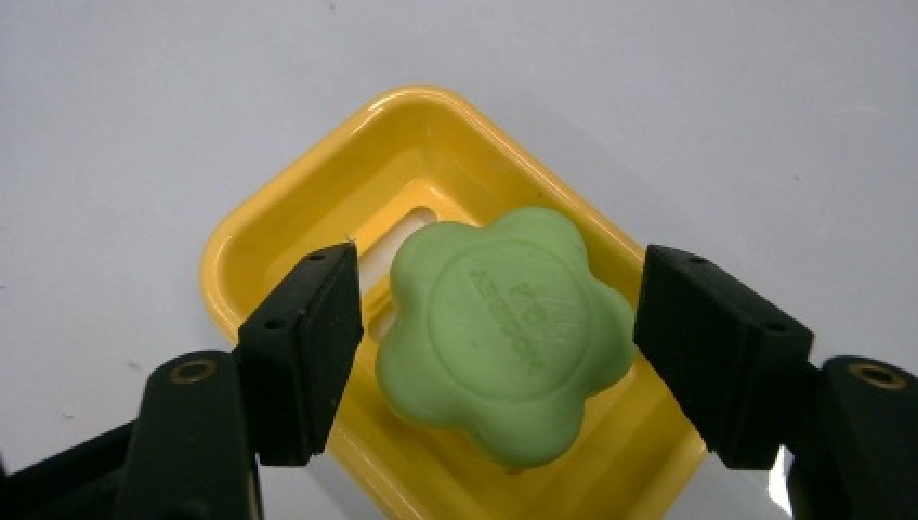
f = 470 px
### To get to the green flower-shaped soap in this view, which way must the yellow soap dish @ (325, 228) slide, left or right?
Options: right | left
right

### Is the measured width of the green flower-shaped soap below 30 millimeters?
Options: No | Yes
No

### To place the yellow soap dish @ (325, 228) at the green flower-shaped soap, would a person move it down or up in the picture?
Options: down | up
down

